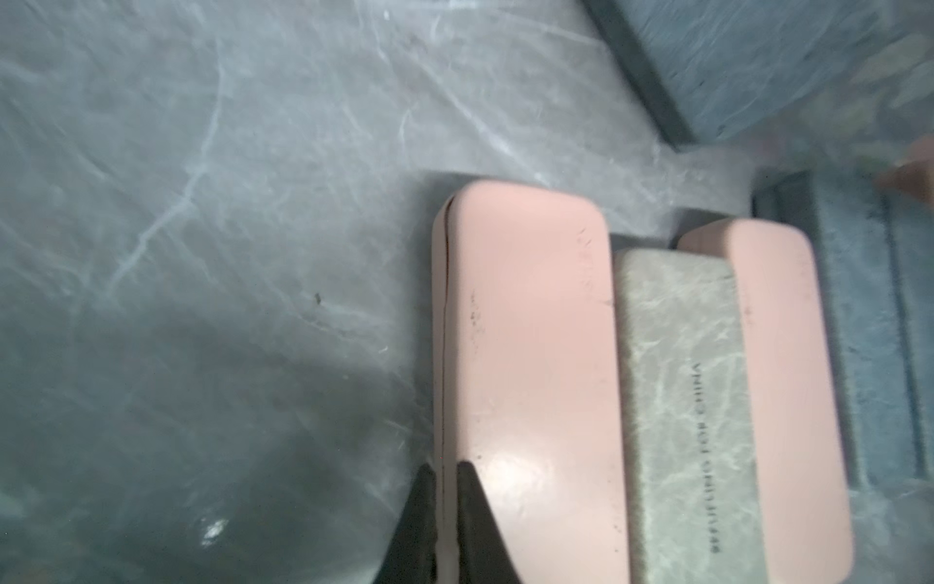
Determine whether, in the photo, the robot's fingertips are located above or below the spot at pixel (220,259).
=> below
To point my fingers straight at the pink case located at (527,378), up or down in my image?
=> up
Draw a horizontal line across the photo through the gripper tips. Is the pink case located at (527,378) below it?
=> no
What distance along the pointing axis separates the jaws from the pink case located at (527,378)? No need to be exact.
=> 3 centimetres
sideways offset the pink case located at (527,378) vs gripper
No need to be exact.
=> 3 centimetres right
